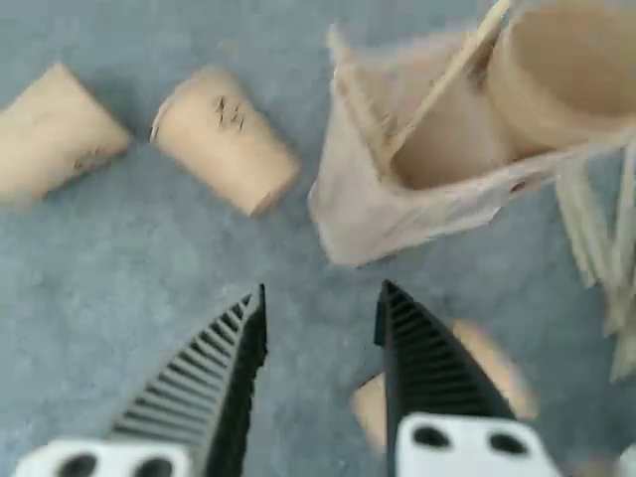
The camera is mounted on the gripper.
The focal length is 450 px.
Of the two, the spot at (133, 215) and the spot at (249, 461), the one nearest the camera is the spot at (249, 461).
Of the two, the spot at (333, 350) and the spot at (153, 49), the one nearest the camera is the spot at (333, 350).
Measured point to point, the spot at (333, 350) and the spot at (249, 461) are 4 inches apart.
